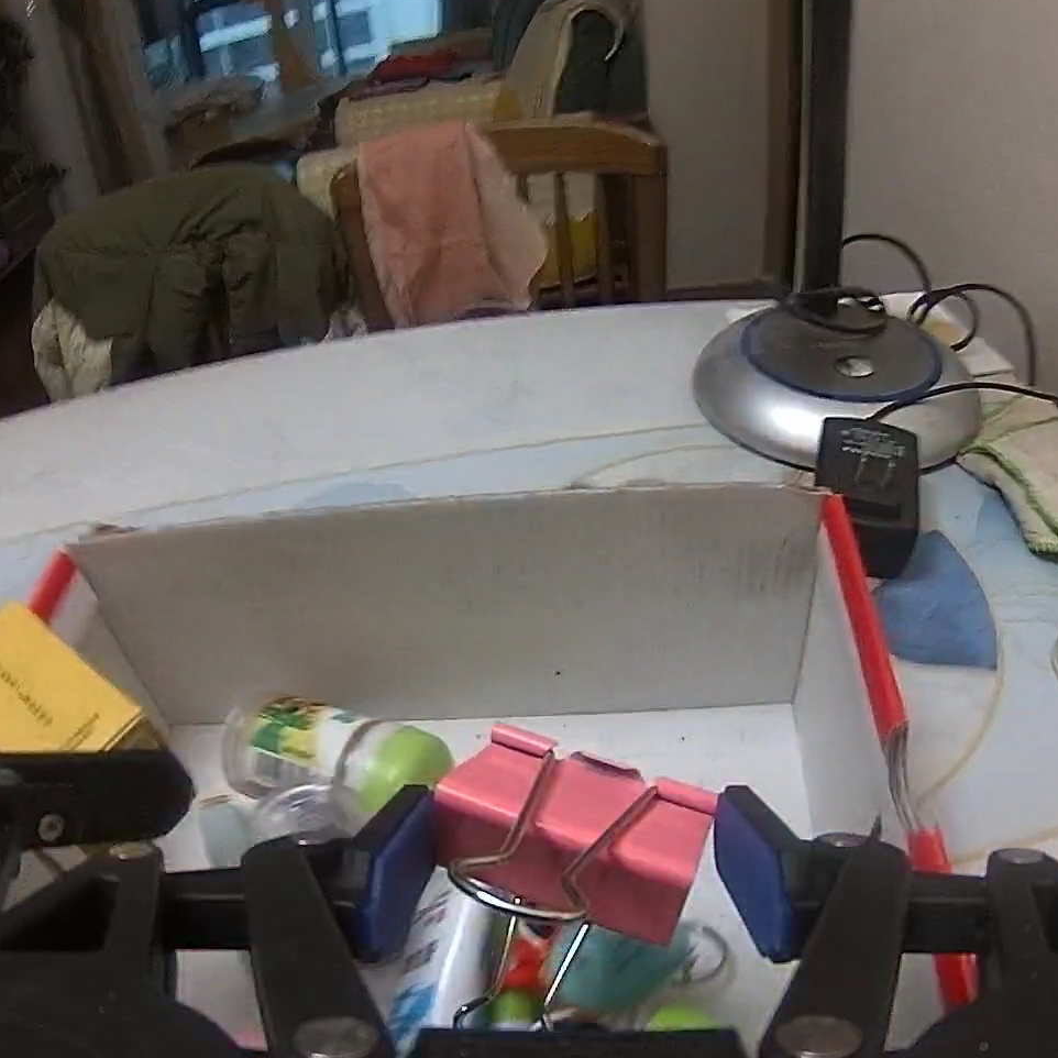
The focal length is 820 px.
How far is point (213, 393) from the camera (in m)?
0.563
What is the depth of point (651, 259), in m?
1.079
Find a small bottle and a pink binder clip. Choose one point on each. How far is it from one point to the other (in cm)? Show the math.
Small bottle: at (334, 748), depth ≈ 27.7 cm
Pink binder clip: at (565, 836), depth ≈ 13.5 cm
Gap in the image plane ≈ 8.4 cm
Depth gap = 27.7 − 13.5 = 14.2 cm
Straight-line distance = √(gap in the image plane² + depth gap²) = √(8.4² + 14.2²) = 16.5 cm
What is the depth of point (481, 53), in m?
3.431
